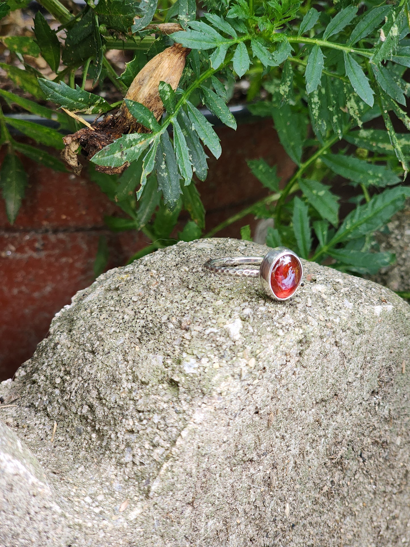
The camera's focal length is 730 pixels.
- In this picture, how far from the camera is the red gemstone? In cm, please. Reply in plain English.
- I'd say 16.8 centimeters.
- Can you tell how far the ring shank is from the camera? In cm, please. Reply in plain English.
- Maybe 17.4 centimeters.
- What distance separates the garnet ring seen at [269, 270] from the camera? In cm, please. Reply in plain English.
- Roughly 16.5 centimeters.
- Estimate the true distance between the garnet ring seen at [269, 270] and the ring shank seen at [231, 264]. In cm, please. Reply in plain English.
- ~1.2 centimeters
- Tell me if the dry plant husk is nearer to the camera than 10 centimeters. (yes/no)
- No
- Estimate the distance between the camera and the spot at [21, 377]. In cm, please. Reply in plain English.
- About 17.9 centimeters from the camera.
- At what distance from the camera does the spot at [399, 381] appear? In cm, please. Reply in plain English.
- The camera is 18.7 centimeters from the spot at [399, 381].
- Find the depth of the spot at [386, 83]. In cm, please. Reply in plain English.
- About 17.7 centimeters.
